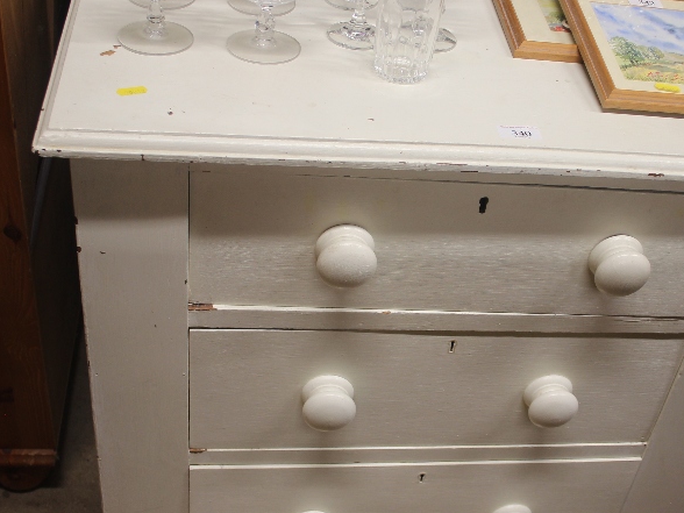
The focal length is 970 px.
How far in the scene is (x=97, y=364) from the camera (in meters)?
1.00

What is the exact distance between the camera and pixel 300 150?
0.84m

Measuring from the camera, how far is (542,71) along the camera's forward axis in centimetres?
99

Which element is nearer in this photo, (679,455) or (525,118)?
(525,118)

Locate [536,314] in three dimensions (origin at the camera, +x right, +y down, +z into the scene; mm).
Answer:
(202, 60, 999)

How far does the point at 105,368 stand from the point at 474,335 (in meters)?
0.38

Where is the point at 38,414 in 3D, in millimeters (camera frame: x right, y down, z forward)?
(-395, 207, 1316)

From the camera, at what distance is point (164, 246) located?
91 cm

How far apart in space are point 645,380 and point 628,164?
1.04ft

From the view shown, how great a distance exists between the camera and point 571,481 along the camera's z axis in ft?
3.83

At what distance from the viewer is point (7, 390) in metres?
1.29

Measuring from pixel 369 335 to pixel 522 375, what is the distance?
0.61 feet

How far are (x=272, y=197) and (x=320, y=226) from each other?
5 cm

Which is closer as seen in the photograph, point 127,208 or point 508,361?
point 127,208

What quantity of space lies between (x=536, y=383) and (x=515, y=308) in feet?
0.37

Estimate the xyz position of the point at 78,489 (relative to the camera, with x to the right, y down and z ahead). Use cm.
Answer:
(-37, 33, 143)

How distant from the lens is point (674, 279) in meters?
0.98

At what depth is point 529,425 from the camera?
1110mm

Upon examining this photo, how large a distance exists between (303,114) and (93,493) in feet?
2.57

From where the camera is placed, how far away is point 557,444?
44.4 inches
